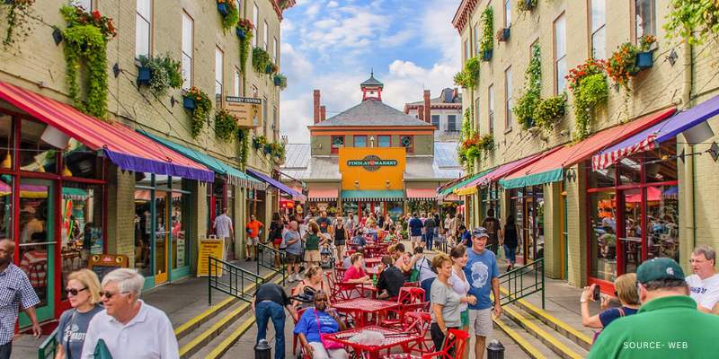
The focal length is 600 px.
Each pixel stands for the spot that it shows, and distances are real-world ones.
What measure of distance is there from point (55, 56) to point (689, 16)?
357 inches

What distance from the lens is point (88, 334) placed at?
3.86 metres

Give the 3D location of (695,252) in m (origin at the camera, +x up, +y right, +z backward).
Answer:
(-0.71, 3.27, -5.80)

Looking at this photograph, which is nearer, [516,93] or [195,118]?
[195,118]

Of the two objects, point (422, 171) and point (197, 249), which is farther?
point (422, 171)

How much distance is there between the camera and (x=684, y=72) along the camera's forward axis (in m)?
9.10

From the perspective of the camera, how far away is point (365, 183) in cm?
4347

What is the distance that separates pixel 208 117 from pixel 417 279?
8773mm

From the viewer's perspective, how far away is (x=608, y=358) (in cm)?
264

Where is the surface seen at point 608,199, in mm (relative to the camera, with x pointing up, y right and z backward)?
(-428, 5255, -12586)

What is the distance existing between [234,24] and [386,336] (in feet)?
48.0

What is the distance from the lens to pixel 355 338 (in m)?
6.38

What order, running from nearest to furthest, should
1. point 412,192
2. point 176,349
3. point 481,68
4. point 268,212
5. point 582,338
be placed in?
point 176,349, point 582,338, point 481,68, point 268,212, point 412,192

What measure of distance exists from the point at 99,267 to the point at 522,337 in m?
6.91

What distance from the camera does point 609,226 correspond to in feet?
41.1

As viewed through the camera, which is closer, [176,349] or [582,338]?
[176,349]

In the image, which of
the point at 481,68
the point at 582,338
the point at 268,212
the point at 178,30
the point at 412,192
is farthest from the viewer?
the point at 412,192

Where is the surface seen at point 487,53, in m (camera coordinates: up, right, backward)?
(4.63, 4.69, -21.81)

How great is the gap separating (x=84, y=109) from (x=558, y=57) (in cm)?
1116

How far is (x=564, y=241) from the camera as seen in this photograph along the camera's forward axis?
593 inches

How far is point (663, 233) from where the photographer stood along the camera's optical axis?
10.1m

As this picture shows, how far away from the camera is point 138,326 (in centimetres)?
377

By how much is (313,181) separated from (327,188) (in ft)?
3.84
